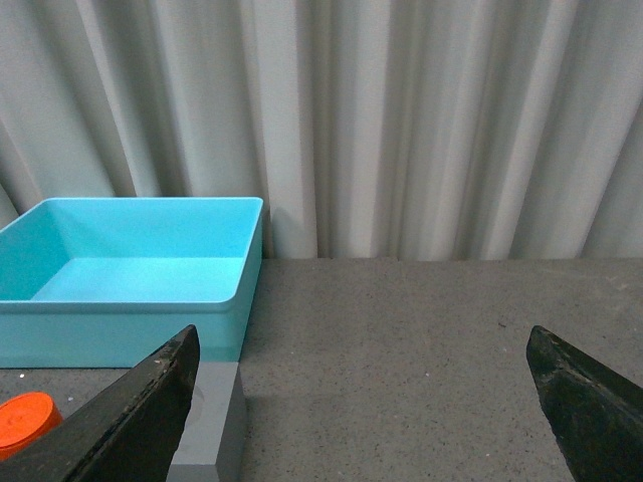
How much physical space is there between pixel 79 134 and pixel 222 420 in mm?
452

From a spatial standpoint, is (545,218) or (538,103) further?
(545,218)

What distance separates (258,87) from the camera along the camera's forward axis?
53.5 centimetres

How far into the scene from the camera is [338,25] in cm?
49.9

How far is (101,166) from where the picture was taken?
1.885 feet

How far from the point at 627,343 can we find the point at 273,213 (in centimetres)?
48.5

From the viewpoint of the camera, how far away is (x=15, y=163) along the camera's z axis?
0.562m

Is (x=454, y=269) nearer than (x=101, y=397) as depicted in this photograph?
No

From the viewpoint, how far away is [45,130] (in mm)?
526

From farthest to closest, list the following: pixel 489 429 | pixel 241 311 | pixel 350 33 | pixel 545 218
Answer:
pixel 545 218 > pixel 350 33 > pixel 241 311 > pixel 489 429

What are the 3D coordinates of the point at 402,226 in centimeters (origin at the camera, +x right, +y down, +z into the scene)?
(13.0, -3.2, 65.0)

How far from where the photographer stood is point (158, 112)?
1.849 feet

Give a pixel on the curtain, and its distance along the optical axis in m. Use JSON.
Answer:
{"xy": [422, 131], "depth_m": 0.567}

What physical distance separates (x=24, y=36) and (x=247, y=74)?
0.260 m

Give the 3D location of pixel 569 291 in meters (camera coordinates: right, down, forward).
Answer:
(0.345, 0.064, 0.555)

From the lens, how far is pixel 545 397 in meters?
0.092

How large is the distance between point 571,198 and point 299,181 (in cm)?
41.9

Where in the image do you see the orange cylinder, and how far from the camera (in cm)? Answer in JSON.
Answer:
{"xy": [21, 418], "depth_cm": 29.2}

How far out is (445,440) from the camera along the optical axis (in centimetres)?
36.2
